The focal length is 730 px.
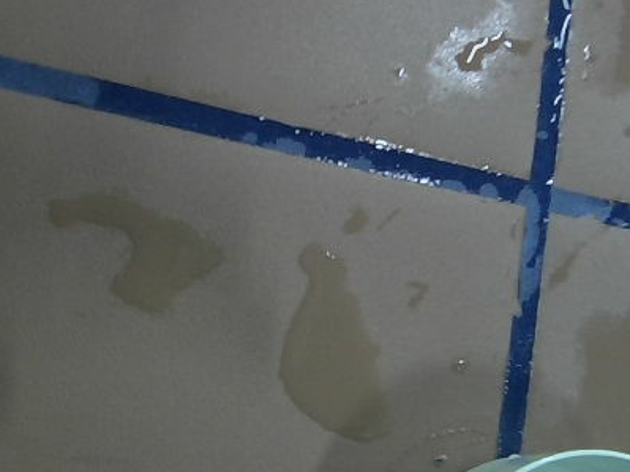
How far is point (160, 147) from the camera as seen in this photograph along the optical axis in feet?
0.773

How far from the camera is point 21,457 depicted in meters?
0.217

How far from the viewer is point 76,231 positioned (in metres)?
0.226

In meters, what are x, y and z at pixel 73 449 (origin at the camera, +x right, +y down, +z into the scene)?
(-0.072, 0.064, 0.221)

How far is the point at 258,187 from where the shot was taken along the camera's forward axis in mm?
243

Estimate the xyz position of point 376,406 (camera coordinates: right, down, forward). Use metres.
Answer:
(0.021, 0.058, 0.247)

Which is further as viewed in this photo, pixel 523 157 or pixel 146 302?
pixel 523 157

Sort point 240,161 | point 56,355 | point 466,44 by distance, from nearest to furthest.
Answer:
point 56,355 < point 240,161 < point 466,44

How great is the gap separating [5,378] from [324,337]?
0.098m

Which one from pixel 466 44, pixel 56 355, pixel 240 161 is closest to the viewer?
pixel 56 355

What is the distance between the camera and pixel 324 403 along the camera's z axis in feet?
0.795

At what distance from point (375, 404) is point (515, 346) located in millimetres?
58

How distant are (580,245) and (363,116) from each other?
0.096m

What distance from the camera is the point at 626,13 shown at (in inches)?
11.37

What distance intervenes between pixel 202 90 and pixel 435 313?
0.356ft

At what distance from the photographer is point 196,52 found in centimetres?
24.1

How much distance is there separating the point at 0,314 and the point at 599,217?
8.31 inches

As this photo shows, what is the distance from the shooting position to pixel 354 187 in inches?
9.92

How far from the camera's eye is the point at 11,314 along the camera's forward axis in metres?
0.220

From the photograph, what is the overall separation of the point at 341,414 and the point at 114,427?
2.87 inches

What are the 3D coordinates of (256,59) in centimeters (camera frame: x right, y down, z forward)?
(-1.9, -5.8, 24.7)

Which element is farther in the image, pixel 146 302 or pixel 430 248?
pixel 430 248

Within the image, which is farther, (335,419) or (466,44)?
(466,44)
